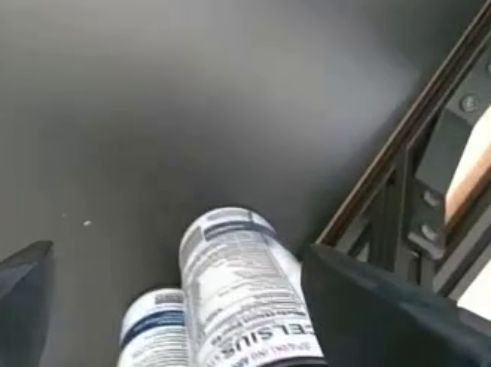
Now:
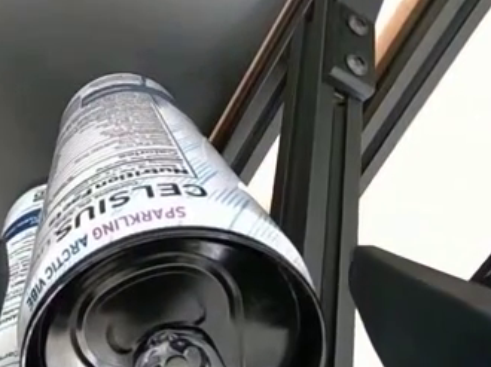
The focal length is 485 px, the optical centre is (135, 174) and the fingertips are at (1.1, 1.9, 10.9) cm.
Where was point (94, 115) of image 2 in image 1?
[221, 252]
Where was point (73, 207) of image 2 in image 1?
[231, 334]
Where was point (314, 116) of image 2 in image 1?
[394, 262]
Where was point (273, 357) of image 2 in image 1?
out of view
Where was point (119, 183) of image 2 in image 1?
[262, 321]
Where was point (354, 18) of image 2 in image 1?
[428, 192]
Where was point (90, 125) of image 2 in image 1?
[220, 262]
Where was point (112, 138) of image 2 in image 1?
[244, 280]
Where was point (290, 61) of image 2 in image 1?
[374, 214]
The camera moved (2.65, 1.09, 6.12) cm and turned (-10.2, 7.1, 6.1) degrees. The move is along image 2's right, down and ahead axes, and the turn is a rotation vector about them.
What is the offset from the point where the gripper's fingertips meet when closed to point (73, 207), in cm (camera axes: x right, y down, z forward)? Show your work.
In image 1: (231, 334)
Lens distortion: small
With the camera's turn undone = (231, 334) rotated by (10.2, -7.1, -6.1) degrees = (178, 234)
Shift in x = 178 - 73 = 105 px
Pixels from centre = 178 - 135 = 43 px
Depth = (focal length · move right - pixels from centre · move ahead) / shift = (485 · 2.65 - 43 · 6.12) / 105 = (1285.25 - 263.16) / 105 = 1022.09 / 105 = 9.7 cm
Right of the camera = (x - centre x) · depth / focal length = (73 - 135) · 9.7 / 485 = -1.2 cm
Down from the camera = (y - centre y) · depth / focal length = (207 - 174) · 9.7 / 485 = 0.7 cm
From the fingertips = (right, down, depth) - fingertips = (-1.2, 0.7, 9.7) - (1.1, 1.9, 10.9) = (-2.3, -1.2, -1.2) cm
Is that point where the fingertips would close? maybe
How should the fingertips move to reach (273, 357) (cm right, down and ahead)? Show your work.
In image 1: out of view, so can't triangulate
Depth by eye ≈ 9.2 cm
Right of the camera = (x - centre x) · depth / focal length = (273 - 135) · 9.2 / 485 = 2.6 cm
Down from the camera = (y - centre y) · depth / focal length = (357 - 174) · 9.2 / 485 = 3.5 cm
From the fingertips = (right, down, depth) - fingertips = (2.6, 3.5, 9.2) - (1.1, 1.9, 10.9) = (1.5, 1.6, -1.7) cm
Is that point where the fingertips would close? yes
